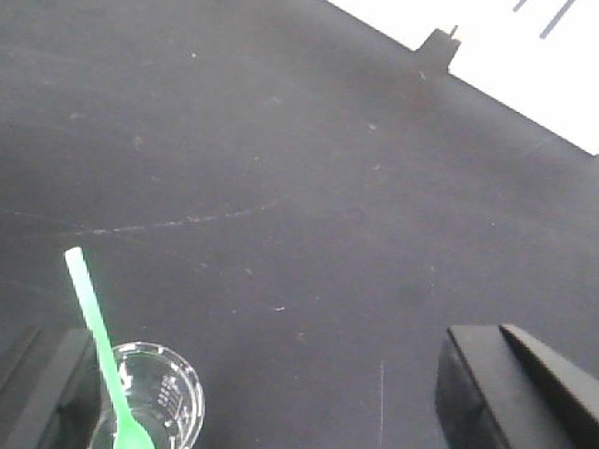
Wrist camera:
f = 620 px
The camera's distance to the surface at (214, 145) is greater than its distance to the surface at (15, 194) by 6.0 centimeters.
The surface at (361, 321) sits 35.8 centimeters from the camera.
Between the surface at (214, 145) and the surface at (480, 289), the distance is 19.1 centimeters.
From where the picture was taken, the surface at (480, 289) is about 39.5 centimeters away.
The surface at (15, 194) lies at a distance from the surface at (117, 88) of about 10.6 centimeters.
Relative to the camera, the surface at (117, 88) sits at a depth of 40.9 centimeters.
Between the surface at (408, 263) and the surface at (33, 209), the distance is 22.3 centimeters.
